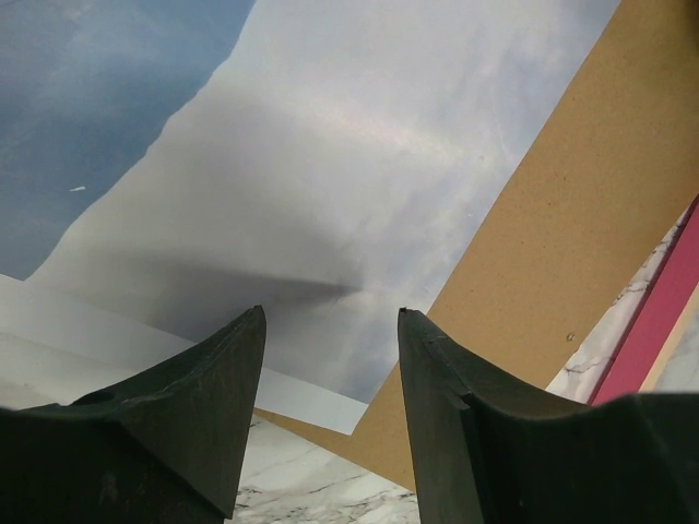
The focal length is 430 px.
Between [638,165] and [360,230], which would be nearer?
[360,230]

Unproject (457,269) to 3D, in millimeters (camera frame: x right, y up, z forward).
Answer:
(46, -1, 186)

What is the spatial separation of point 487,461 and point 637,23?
0.212m

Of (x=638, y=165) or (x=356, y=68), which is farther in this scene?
(x=638, y=165)

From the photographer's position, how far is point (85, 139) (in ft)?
0.387

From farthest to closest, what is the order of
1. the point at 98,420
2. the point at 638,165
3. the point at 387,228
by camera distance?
the point at 638,165 > the point at 387,228 > the point at 98,420

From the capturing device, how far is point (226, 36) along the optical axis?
124mm

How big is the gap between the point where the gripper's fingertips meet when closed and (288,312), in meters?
0.021

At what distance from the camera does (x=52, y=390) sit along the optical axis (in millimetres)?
136

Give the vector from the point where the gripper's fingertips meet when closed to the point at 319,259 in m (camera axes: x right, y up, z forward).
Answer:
(-0.006, 0.022, 0.009)

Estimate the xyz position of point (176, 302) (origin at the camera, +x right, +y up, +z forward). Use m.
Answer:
(-0.059, -0.012, 0.143)

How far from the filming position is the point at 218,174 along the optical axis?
135 mm

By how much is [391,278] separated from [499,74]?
0.295 feet

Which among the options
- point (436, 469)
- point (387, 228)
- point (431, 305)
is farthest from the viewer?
point (431, 305)

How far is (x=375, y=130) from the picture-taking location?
0.151 metres

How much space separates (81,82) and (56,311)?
0.067 metres

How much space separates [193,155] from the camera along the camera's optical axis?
13.1cm

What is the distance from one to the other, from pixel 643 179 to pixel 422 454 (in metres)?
0.196

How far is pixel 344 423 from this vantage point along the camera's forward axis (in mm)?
189

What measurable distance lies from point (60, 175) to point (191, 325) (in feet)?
0.198

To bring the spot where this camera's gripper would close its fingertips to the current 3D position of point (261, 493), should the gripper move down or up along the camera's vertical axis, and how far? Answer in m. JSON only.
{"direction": "down", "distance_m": 0.080}

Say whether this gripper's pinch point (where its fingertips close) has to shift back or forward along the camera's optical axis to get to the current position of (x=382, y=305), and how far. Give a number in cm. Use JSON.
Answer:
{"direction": "forward", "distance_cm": 2.6}

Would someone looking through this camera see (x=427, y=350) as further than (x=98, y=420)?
Yes

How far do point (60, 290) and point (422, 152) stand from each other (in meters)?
0.129

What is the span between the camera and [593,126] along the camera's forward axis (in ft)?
0.633

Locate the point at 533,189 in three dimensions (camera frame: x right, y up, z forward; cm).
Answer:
(8.1, 3.5, 19.0)

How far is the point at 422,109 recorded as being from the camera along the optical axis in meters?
0.156
